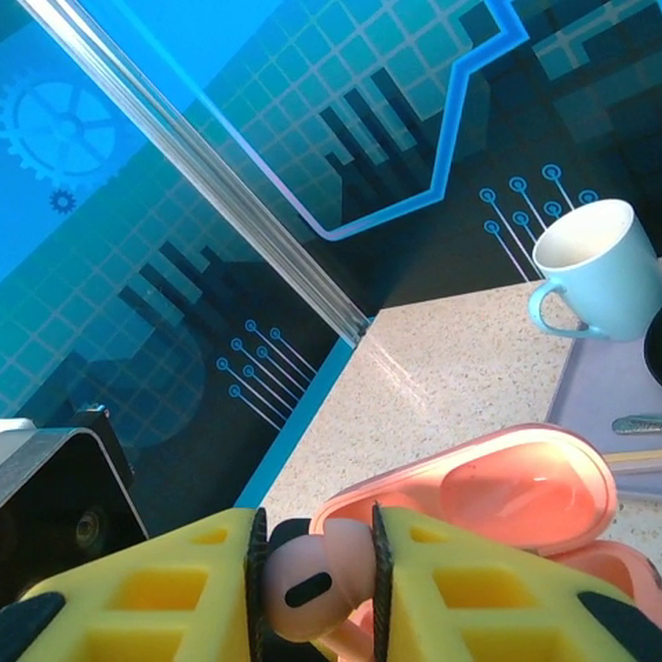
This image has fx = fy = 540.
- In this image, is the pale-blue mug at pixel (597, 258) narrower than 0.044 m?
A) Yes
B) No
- B
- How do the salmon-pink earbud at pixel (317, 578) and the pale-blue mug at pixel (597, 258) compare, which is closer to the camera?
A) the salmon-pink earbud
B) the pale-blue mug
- A
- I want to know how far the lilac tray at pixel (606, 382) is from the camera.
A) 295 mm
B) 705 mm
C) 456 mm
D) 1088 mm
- C
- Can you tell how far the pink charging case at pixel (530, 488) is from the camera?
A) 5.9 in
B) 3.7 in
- B
